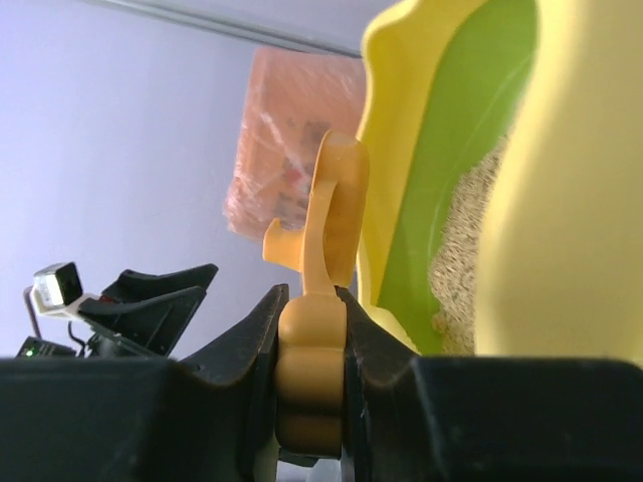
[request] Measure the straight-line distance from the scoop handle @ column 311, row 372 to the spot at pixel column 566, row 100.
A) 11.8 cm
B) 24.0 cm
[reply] A
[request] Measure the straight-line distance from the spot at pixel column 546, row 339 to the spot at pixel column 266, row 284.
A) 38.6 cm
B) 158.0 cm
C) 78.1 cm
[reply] C
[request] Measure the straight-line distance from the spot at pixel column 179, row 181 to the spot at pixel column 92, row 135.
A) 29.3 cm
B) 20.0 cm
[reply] B
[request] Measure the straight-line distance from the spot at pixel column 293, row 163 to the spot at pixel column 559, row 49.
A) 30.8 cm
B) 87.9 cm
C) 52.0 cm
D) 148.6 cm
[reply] A
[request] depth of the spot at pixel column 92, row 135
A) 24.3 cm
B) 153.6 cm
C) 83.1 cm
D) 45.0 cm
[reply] C
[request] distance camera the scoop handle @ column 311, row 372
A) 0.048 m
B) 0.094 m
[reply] B
